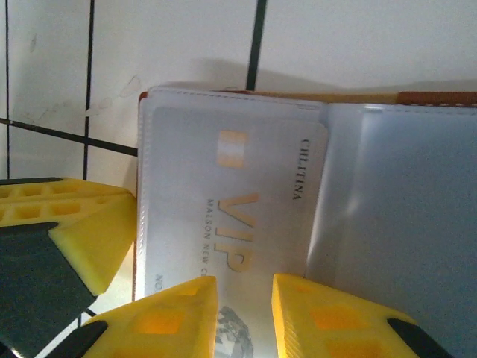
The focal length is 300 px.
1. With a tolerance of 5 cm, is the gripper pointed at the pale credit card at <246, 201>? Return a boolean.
true
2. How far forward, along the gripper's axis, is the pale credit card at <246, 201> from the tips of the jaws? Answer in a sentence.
Along the gripper's pointing direction, the pale credit card at <246, 201> lies ahead of the fingertips by 1.1 cm.
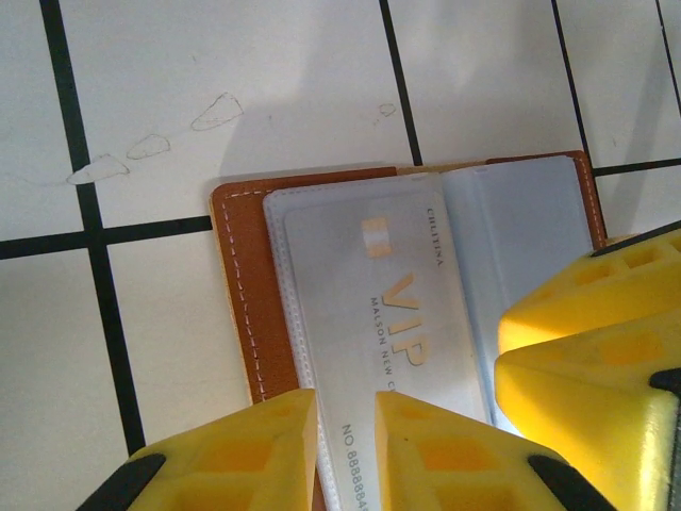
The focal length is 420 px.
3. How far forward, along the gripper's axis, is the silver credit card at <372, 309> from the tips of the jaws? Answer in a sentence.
Along the gripper's pointing direction, the silver credit card at <372, 309> lies ahead of the fingertips by 3.2 cm.
